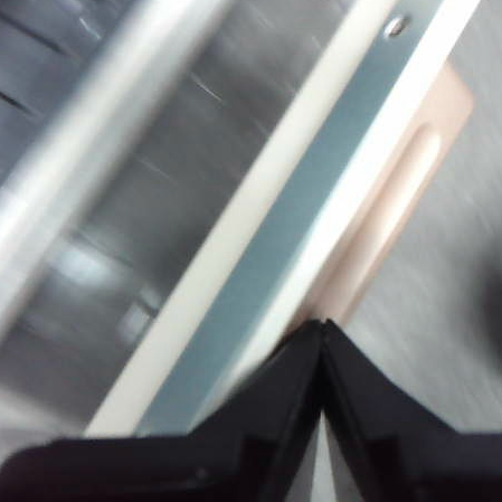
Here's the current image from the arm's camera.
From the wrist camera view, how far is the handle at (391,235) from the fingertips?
4.0 centimeters
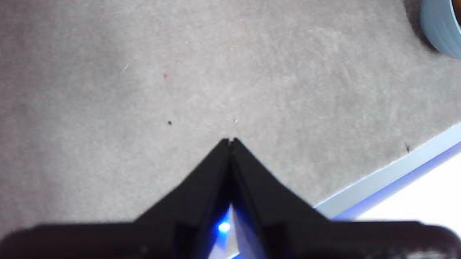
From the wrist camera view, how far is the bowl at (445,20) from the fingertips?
37.4 centimeters
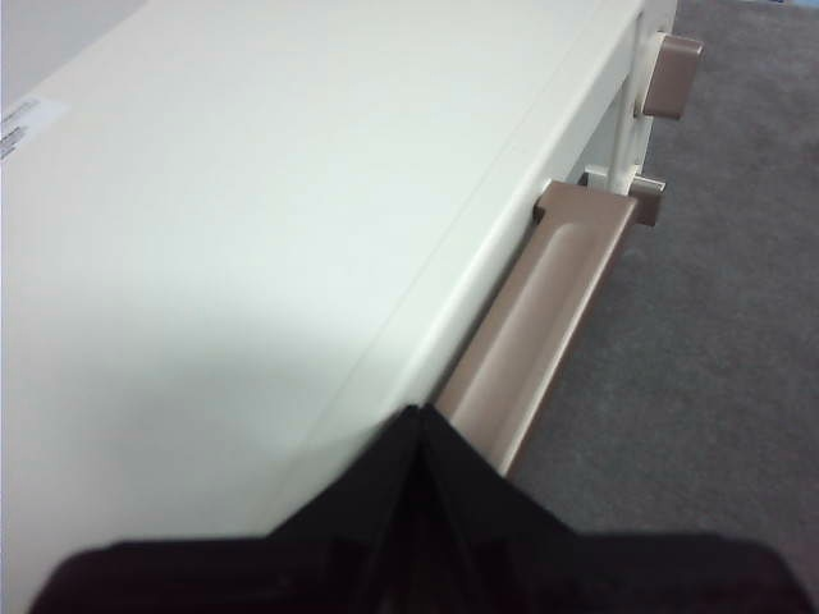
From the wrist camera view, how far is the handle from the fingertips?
5.0 centimeters
